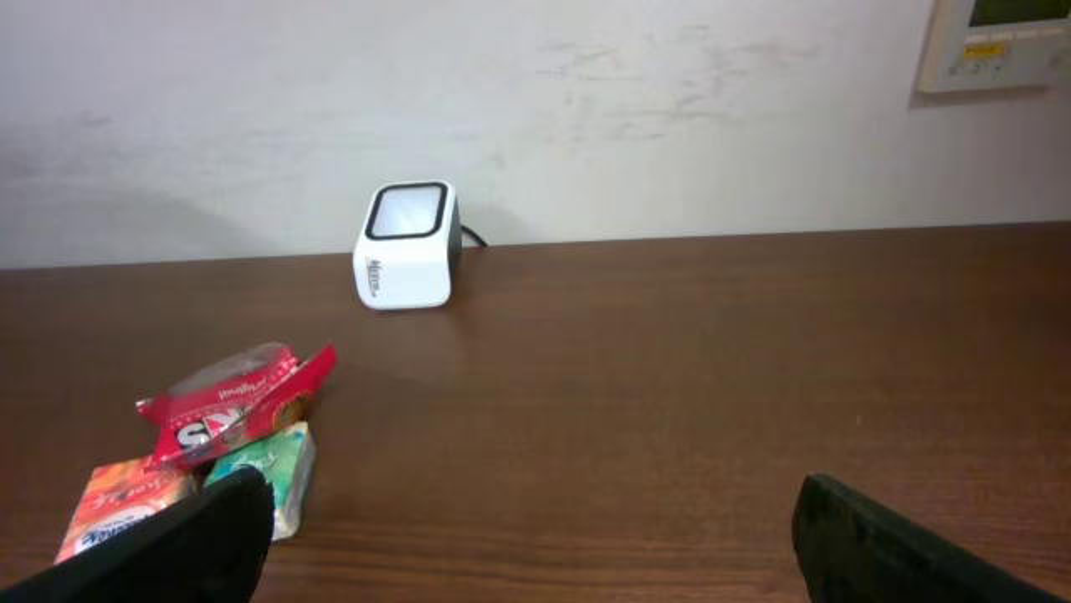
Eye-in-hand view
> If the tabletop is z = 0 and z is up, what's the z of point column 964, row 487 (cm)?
Approximately 0.0 cm.
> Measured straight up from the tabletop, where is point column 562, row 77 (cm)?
Approximately 17.9 cm.
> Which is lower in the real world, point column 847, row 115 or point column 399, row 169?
Point column 399, row 169.
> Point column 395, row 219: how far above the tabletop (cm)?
Approximately 7.4 cm.
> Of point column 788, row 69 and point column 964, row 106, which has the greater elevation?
Point column 788, row 69.
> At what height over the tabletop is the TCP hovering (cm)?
Approximately 17.3 cm.
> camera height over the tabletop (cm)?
Approximately 25.0 cm.
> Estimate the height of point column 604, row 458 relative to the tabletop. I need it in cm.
Approximately 0.0 cm.
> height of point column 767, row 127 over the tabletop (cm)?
Approximately 11.7 cm.
